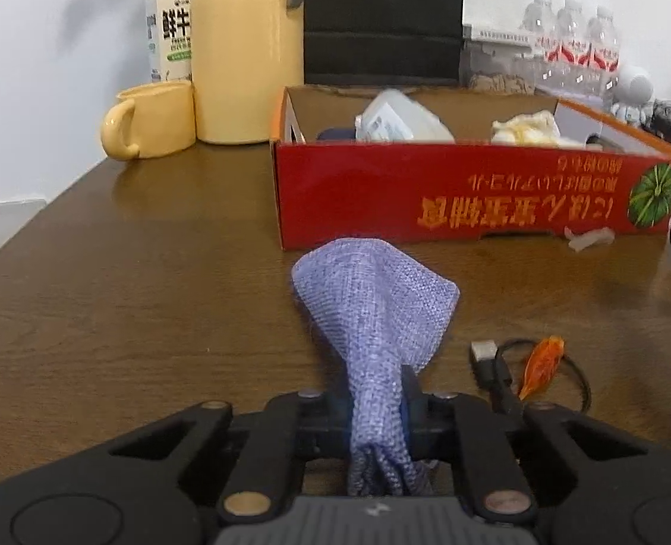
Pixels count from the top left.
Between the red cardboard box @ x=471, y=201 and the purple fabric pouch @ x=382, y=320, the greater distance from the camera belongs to the red cardboard box.
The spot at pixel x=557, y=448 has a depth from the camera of 6.9cm.
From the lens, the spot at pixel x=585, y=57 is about 60.4cm away.
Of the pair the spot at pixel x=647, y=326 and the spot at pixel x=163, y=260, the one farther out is the spot at pixel x=163, y=260.
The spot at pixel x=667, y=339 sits 19.6cm from the camera.
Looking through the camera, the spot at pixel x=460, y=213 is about 27.5cm away.
